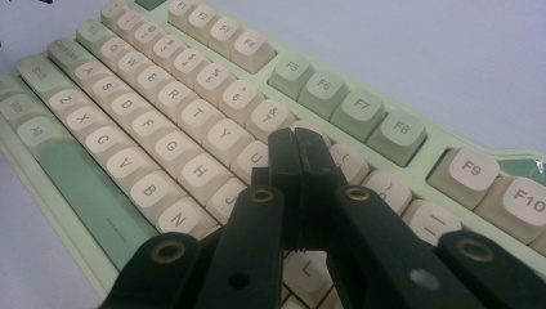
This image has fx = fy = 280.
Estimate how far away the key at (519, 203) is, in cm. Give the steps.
Real span ≈ 2.0 cm
Edge pixels: (503, 230), (533, 181)
Span in pixels = √((533 - 503)² + (230 - 181)²) = 57 px
Distance from the camera = focal length × real span / span in pixels = 280 × 2.0 / 57 = 9.8 cm
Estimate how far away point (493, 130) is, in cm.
15.5
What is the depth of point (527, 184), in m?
0.095
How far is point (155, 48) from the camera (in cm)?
15.3
